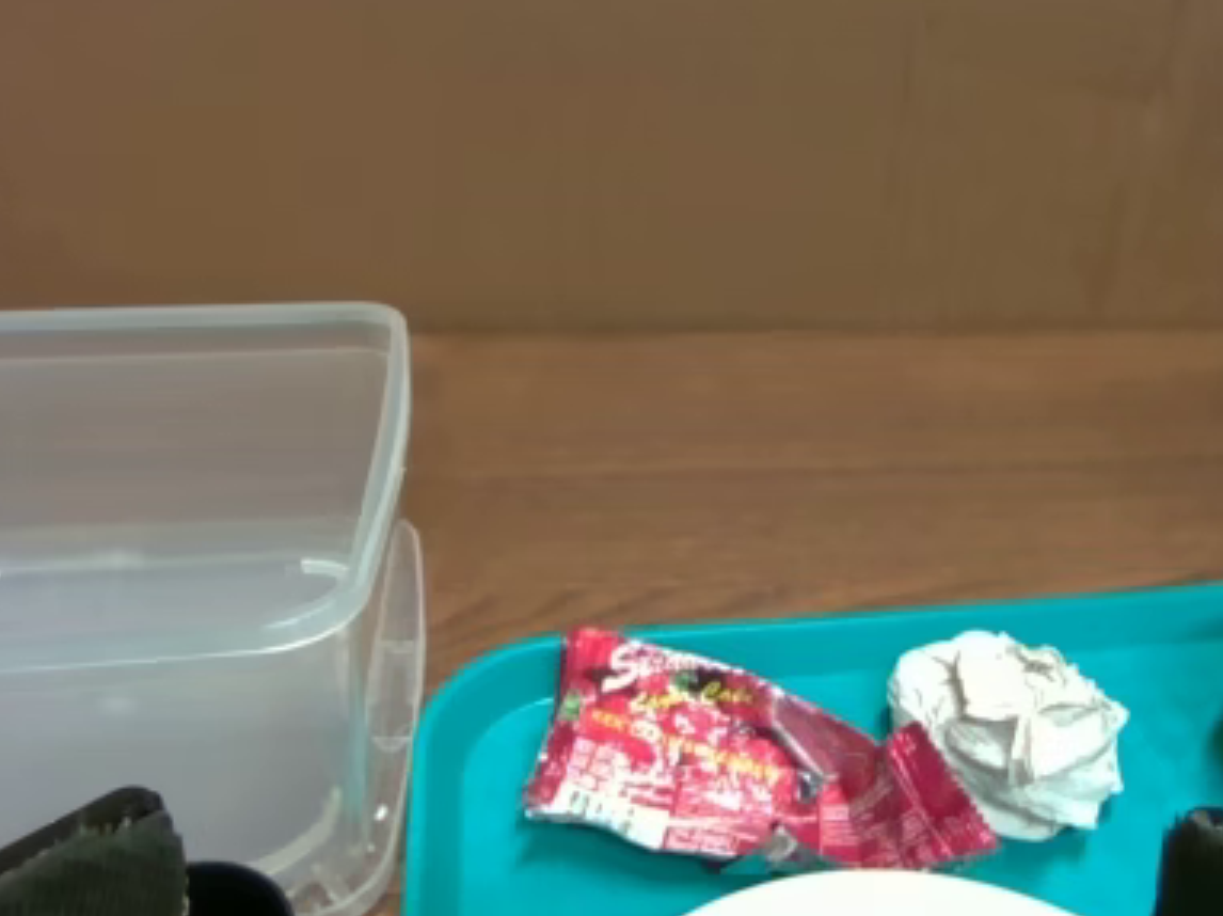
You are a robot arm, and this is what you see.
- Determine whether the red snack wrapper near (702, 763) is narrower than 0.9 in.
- no
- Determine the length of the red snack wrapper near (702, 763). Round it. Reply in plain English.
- My estimate is 5 in.
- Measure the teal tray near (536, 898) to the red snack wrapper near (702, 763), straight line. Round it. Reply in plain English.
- Straight line: 2 in.
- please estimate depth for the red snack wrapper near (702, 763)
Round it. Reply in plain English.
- I'd say 12 in.
